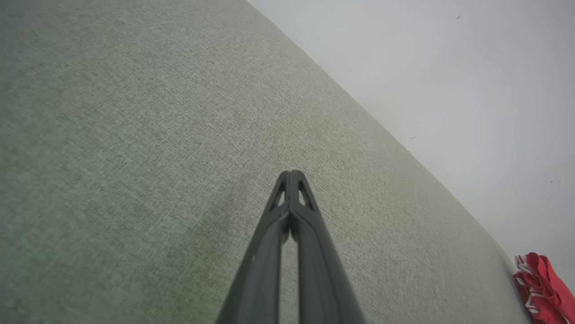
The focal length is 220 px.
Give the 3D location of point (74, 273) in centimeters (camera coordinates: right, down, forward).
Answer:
(-9.7, 4.5, 9.5)

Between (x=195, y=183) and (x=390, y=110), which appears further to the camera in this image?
(x=390, y=110)

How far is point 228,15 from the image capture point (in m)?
0.269

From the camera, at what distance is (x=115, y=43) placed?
5.83 inches

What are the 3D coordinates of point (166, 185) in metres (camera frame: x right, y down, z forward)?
(-0.070, 0.007, 0.128)

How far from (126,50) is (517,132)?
0.813 m

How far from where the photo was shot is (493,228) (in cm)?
70.8

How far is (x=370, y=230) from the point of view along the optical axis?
207 mm

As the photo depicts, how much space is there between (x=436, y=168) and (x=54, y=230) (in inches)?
31.06

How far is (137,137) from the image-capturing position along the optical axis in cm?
12.9

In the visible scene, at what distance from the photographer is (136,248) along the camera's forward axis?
110 millimetres

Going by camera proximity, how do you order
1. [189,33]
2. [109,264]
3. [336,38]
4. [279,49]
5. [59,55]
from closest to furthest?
[109,264]
[59,55]
[189,33]
[279,49]
[336,38]

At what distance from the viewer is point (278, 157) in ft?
0.601

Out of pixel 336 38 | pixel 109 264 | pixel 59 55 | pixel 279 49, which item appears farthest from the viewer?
pixel 336 38

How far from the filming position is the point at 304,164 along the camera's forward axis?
197 millimetres

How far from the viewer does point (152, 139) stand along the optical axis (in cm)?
13.3

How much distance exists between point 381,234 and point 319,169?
0.295 ft

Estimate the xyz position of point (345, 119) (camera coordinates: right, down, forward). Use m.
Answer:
(0.082, -0.076, 0.300)

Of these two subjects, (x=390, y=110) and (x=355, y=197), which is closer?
(x=355, y=197)

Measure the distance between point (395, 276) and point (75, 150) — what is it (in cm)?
25.2

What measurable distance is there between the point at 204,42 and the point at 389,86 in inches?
19.79

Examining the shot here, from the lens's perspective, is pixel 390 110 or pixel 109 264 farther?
pixel 390 110

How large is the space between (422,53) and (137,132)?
1.997 feet
